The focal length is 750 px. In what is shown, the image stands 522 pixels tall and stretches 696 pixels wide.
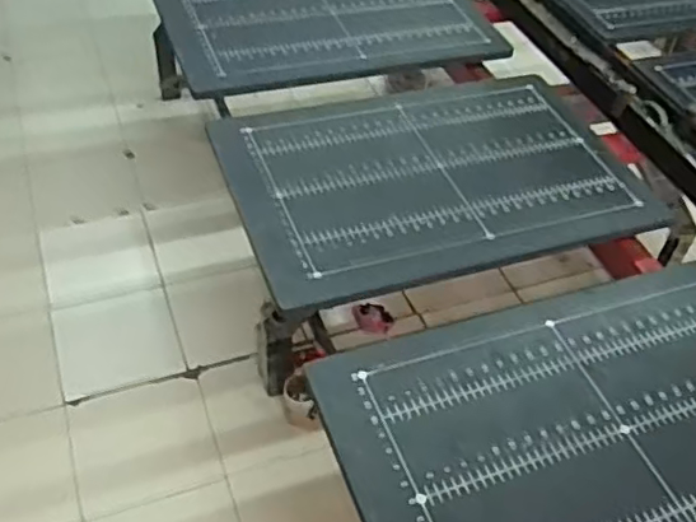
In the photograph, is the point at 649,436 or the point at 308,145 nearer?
the point at 649,436

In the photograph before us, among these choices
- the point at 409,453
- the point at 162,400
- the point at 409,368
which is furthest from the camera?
the point at 162,400

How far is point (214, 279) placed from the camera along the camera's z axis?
7.180ft

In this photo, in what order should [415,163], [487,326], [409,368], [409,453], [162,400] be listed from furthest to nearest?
[162,400]
[415,163]
[487,326]
[409,368]
[409,453]

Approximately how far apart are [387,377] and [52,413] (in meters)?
1.259

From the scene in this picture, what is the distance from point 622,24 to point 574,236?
71.7cm

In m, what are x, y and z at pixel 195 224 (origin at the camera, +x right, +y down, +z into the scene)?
(-0.459, -0.111, 2.285)

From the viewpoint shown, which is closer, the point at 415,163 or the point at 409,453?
the point at 409,453

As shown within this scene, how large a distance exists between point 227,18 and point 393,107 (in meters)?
0.379

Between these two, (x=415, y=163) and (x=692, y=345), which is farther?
(x=415, y=163)

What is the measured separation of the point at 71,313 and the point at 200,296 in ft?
1.144

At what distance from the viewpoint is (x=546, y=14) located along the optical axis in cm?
154.4

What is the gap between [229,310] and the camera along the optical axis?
2.114 m

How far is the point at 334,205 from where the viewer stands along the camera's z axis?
1075 mm

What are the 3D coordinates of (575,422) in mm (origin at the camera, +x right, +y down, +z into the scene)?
(258, 181, 837)

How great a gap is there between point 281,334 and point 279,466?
309 millimetres

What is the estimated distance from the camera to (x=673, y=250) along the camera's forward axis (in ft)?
7.006

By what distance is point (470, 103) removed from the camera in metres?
1.296

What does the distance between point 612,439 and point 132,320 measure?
153.5 centimetres

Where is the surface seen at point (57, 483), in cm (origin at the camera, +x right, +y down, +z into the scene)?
(-65.2, 50.0, 170.6)

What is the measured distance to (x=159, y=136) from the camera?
8.536ft

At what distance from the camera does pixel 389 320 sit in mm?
2072

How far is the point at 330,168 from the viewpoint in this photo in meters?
1.132
